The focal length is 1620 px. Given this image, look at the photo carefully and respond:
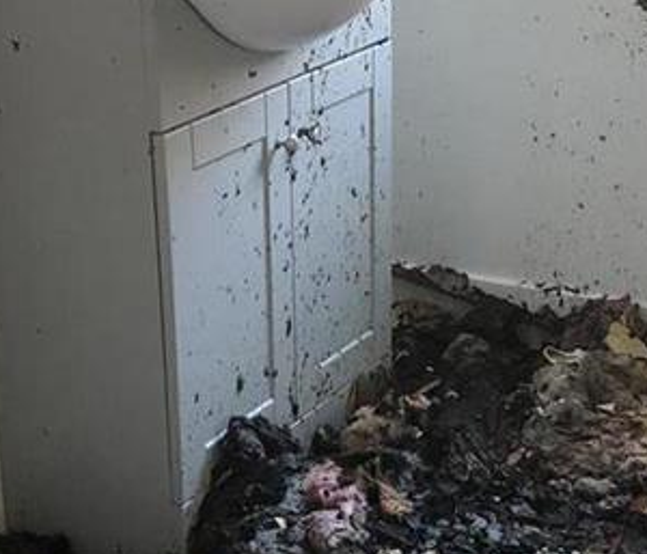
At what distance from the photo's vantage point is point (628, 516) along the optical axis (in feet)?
8.87

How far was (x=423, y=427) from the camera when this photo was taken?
2.98m

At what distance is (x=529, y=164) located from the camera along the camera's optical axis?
3349 millimetres

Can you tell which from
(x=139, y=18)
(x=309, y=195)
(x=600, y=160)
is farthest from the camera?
(x=600, y=160)

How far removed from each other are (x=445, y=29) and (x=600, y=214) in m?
0.49

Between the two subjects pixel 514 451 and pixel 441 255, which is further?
pixel 441 255

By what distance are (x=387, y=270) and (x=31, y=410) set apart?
813 millimetres

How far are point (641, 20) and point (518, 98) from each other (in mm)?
299

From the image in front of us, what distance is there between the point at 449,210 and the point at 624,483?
0.87 m

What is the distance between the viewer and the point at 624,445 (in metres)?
2.88

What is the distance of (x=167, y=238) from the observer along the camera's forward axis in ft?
7.83

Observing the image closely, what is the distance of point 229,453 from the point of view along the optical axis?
2584 mm

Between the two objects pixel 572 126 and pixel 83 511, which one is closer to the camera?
pixel 83 511

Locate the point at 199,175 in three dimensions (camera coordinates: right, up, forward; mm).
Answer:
(-185, 151, 2434)

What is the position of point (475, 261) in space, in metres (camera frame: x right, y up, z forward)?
(0.32, 0.03, 3.47)

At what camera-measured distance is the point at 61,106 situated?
238cm

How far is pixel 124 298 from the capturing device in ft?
7.99

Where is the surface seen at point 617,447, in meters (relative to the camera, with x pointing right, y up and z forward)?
(0.52, -0.30, 2.88)

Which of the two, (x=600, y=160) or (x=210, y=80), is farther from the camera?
(x=600, y=160)

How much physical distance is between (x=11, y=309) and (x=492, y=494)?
2.89 feet

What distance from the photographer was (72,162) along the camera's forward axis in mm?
2398

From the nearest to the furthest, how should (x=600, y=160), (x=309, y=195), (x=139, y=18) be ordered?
(x=139, y=18)
(x=309, y=195)
(x=600, y=160)

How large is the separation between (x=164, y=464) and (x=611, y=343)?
108 cm
